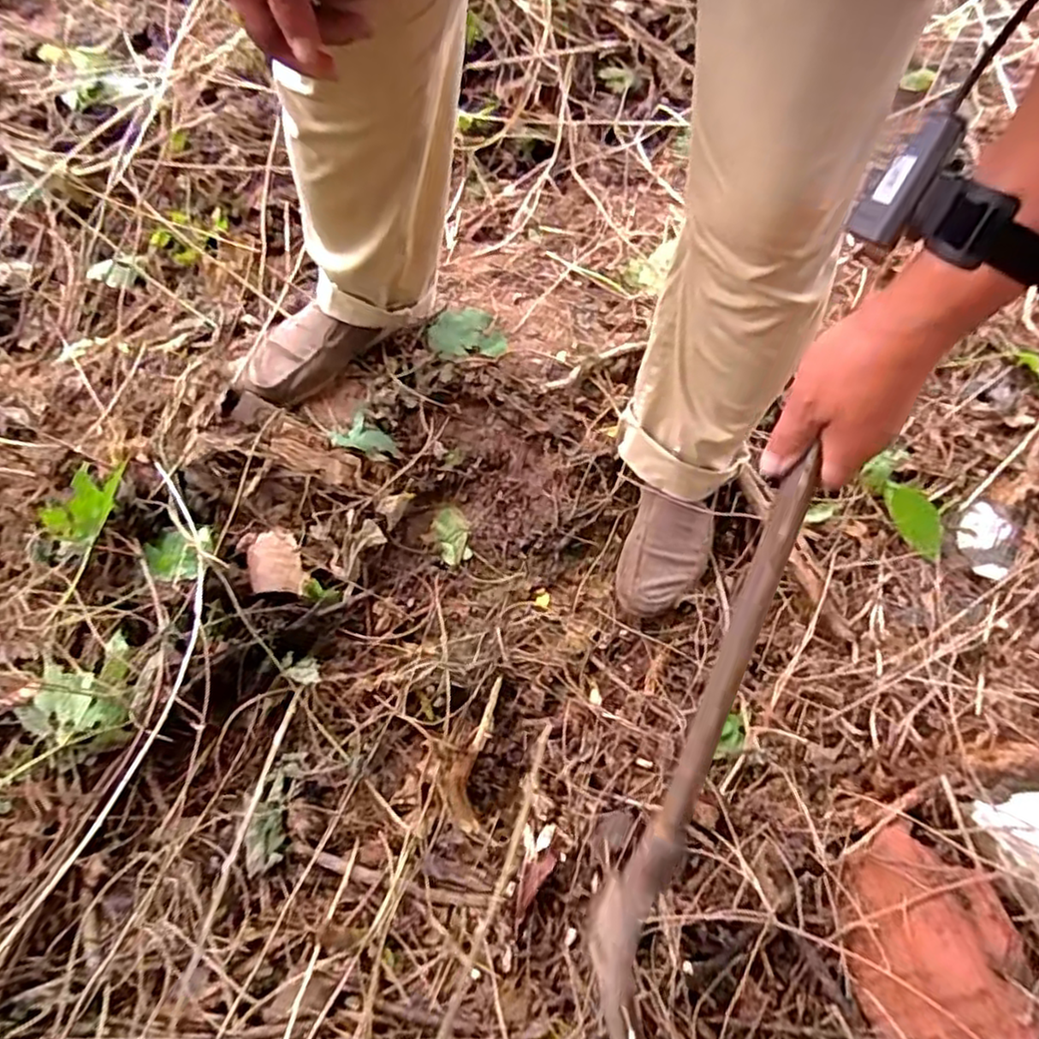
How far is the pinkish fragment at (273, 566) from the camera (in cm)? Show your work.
Edge pixels: (277, 529), (277, 593)
Physical span: about 7.2 cm
Apparent span = 593 - 529 = 64 px
Focal length: about 670 px
Depth = focal length * physical span / apparent span = 670 * 7.2 / 64 = 75.4 cm
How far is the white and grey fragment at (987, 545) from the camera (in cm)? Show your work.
Edge pixels: (986, 500), (986, 579)
Physical span: about 9.8 cm
Apparent span = 579 - 500 = 79 px
Depth = focal length * physical span / apparent span = 670 * 9.8 / 79 = 83.1 cm
